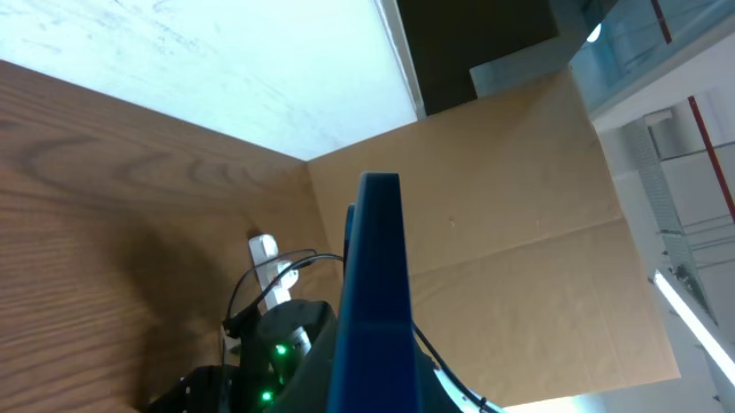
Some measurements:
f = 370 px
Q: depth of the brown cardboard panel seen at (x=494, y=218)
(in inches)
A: 38.6 inches
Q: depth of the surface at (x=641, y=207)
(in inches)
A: 114.7 inches
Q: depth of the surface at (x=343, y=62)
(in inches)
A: 22.5 inches
